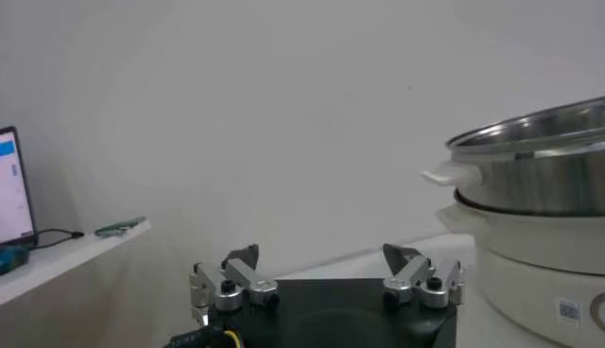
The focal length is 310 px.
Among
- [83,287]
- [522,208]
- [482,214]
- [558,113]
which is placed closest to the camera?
[522,208]

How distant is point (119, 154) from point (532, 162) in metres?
0.74

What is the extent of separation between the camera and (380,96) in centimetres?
64.8

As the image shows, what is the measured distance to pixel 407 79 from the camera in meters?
0.64

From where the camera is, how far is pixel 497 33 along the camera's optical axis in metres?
0.62

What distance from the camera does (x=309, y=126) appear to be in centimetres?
66.0

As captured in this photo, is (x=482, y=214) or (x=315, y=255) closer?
(x=482, y=214)

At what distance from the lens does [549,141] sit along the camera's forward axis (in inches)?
10.75

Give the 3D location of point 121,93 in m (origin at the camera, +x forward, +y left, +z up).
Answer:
(0.663, 0.396, 0.180)

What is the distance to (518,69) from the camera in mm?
633

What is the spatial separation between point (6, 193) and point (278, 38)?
637 millimetres

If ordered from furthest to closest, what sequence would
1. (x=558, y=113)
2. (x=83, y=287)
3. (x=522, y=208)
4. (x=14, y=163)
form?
(x=83, y=287), (x=14, y=163), (x=558, y=113), (x=522, y=208)

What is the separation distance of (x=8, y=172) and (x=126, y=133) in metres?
0.23

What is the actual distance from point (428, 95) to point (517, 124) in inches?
8.00

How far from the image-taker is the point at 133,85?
660mm

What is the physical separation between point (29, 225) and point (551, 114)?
961 millimetres

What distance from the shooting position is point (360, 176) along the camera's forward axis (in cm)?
67.0

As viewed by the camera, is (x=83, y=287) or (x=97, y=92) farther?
(x=83, y=287)

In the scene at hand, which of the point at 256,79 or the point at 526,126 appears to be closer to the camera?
the point at 526,126

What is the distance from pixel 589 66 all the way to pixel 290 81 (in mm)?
611

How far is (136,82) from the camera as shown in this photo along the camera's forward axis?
65.9 centimetres

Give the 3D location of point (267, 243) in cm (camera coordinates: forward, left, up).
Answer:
(69.5, 8.6, -14.9)

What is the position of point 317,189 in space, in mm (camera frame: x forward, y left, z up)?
(676, -25, -27)
